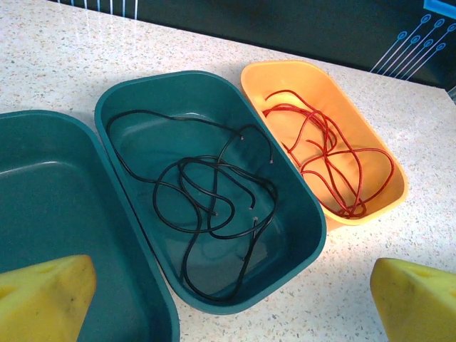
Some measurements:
Operator: i need the depth for the deep teal plastic tray located at (149, 142)
In mm, please.
Robot: about 330 mm
Operator: Kindly provide the distance between the deep teal plastic tray located at (149, 142) and the orange tray located at (263, 78). In mm, please.
Robot: about 191 mm
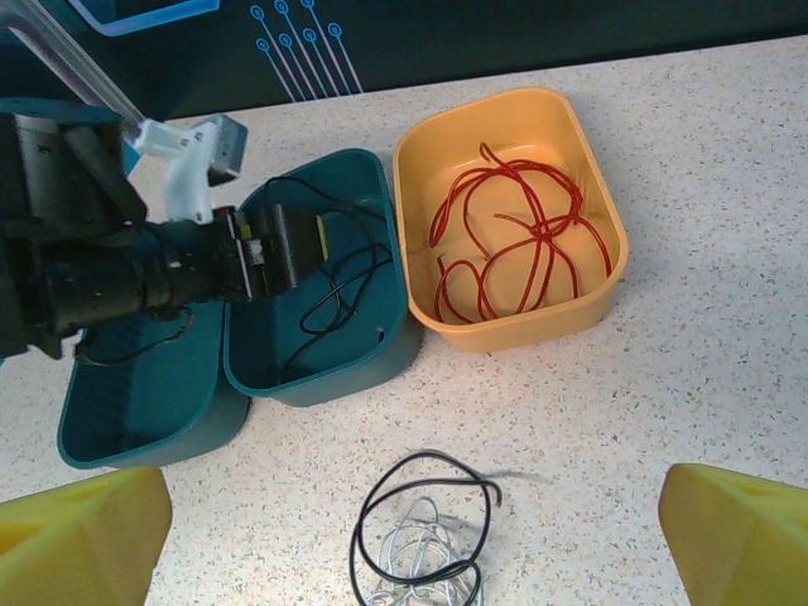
Operator: i need the depth for the orange plastic tray located at (523, 123)
In mm, please.
Robot: about 476 mm
